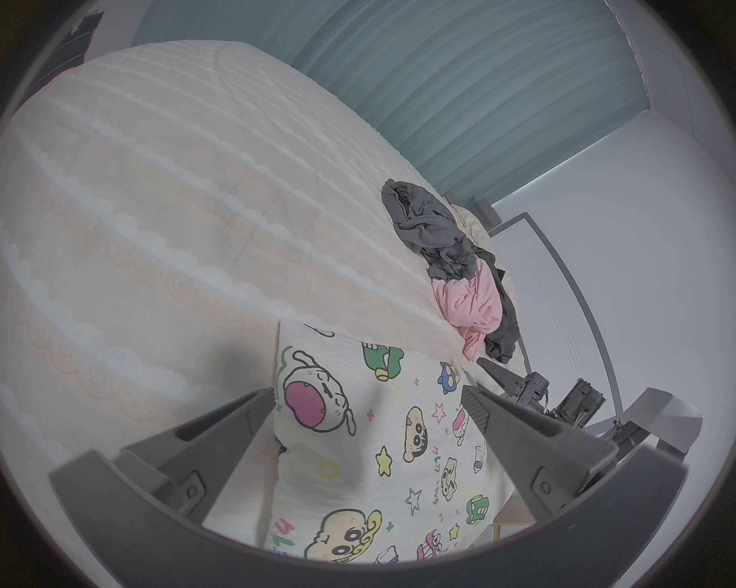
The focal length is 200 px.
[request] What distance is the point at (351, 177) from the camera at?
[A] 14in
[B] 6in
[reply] [A] 14in
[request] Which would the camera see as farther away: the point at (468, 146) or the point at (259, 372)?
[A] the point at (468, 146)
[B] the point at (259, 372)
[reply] [A] the point at (468, 146)
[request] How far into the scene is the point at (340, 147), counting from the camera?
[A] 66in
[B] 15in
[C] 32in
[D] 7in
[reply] [B] 15in
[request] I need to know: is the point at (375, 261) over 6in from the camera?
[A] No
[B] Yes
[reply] [B] Yes
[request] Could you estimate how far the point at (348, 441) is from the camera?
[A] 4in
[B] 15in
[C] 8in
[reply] [A] 4in
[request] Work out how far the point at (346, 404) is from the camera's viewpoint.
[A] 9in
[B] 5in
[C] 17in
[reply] [B] 5in
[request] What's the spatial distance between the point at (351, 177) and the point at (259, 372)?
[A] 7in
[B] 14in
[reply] [B] 14in
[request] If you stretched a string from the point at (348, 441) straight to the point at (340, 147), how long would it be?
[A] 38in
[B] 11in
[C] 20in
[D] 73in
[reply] [C] 20in
